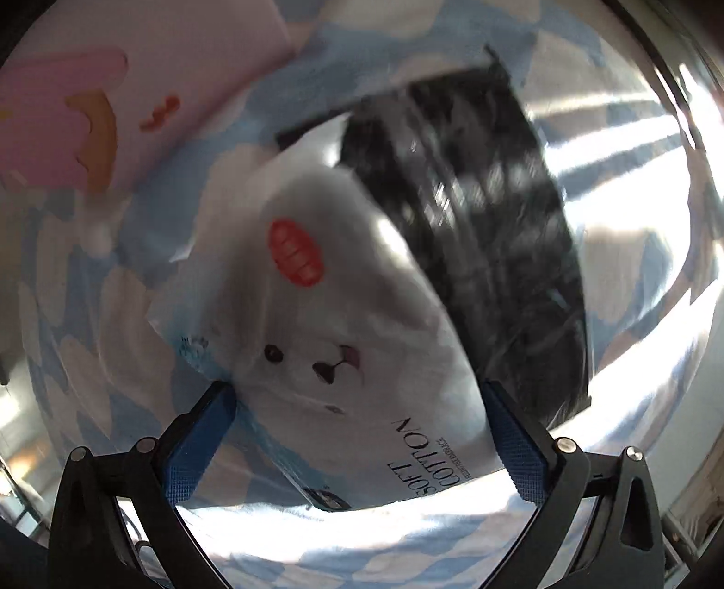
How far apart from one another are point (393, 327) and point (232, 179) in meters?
0.082

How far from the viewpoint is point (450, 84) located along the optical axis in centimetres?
8.6

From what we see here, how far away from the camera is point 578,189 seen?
9.2cm

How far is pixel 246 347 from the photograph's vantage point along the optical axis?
95 millimetres

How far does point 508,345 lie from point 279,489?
0.137 meters

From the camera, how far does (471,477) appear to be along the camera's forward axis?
0.096 metres

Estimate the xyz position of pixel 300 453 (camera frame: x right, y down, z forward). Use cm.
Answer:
(-2.4, 6.2, 9.8)

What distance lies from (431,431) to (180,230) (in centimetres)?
12.5

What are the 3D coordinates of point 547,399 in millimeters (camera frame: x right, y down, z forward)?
(91, 50, 110)

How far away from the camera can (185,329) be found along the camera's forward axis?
94mm

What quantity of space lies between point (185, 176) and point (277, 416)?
106 millimetres

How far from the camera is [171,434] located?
6.4cm

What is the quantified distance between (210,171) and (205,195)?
1.0cm

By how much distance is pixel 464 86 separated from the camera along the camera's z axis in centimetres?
8.5

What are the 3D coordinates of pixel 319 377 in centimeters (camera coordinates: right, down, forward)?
(-1.4, 2.7, 9.0)

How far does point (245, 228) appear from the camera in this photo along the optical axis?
8.8 cm

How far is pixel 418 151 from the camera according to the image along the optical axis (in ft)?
0.299

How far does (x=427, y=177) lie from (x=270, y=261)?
0.060 m
